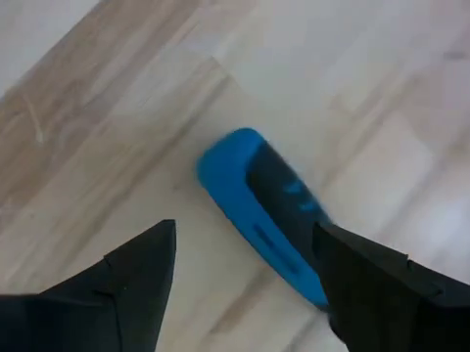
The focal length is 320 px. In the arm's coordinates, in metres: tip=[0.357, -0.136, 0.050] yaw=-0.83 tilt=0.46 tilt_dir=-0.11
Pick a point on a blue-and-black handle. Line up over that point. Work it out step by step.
Blue-and-black handle: pixel (264, 211)
Where the gripper would land: (205, 216)
Offset right in the picture ≈ 0.012 m
Offset up in the picture ≈ 0.006 m
Picture right, in the arm's axes = (cos(yaw), sin(yaw)) = (cos(-0.83), sin(-0.83)) = (0.675, -0.738)
Picture up, in the arm's axes = (-sin(yaw), cos(yaw)) = (0.738, 0.675)
Move = offset right * picture right + offset up * picture up = 0.012 * (0.675, -0.738) + 0.006 * (0.738, 0.675) = (0.013, -0.005) m
New position = tip + move = (0.357, -0.136) + (0.013, -0.005) = (0.370, -0.141) m
Length of the move = sqrt(0.013^2 + (-0.005)^2) = 0.014 m
Lined up before moving (within 0.02 m)? 0.014 < 0.02, so yes
